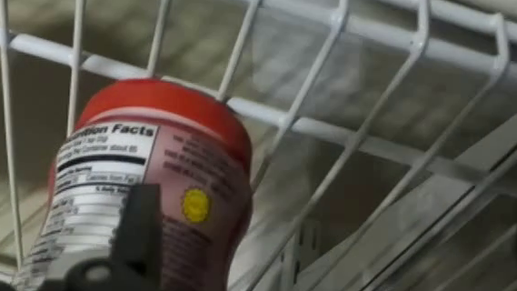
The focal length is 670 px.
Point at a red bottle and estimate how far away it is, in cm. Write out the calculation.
Pixel: (154, 155)
Edges: (50, 174), (244, 231)
Apparent span = √((244 - 50)² + (231 - 174)²) = 202 px
Physical span ≈ 6.5 cm
Distance from the camera = focal length · physical span / apparent span = 670 · 6.5 / 202 = 21.6 cm
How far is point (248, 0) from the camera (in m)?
0.19
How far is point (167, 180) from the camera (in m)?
0.20
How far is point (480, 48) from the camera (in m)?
0.20
